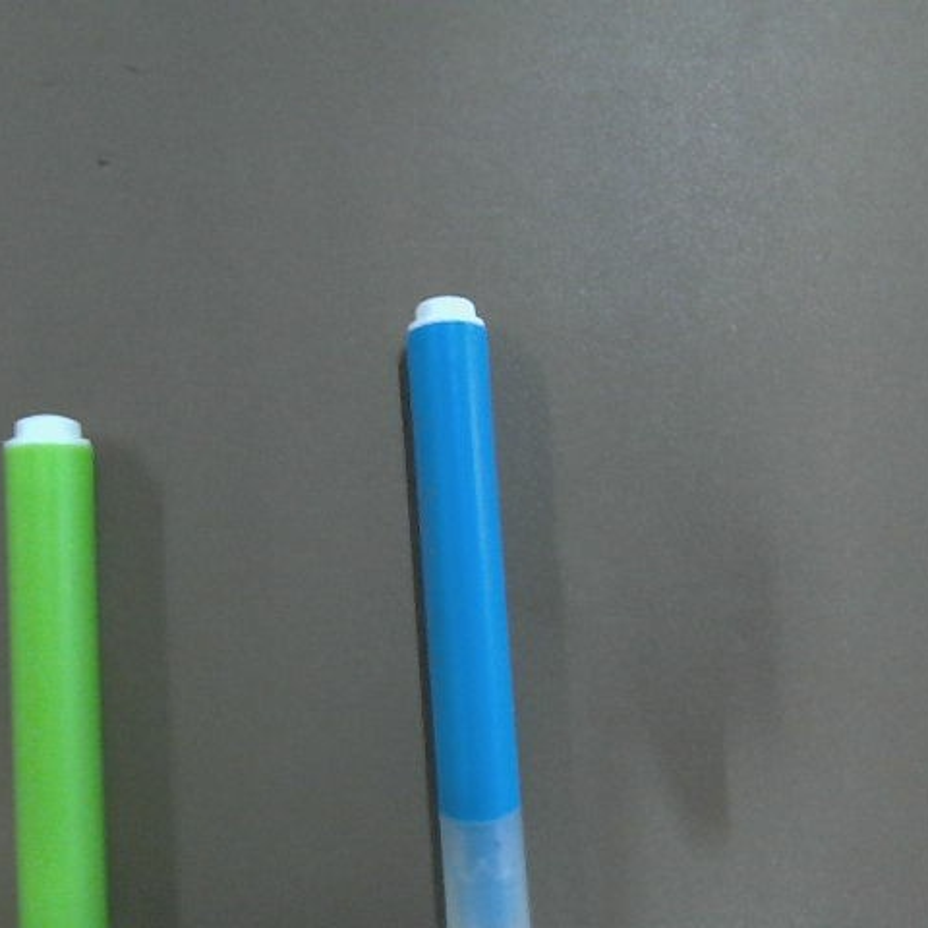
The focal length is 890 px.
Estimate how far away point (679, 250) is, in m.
0.184
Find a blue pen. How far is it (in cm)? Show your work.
Location: (447, 343)
Edge pixels: (425, 616), (504, 610)
Apparent span = √((504 - 425)² + (616 - 610)²) = 79 px
Physical span ≈ 1.5 cm
Distance from the camera = focal length · physical span / apparent span = 890 · 1.5 / 79 = 16.9 cm
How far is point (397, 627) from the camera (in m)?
0.176
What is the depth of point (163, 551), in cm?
17.7
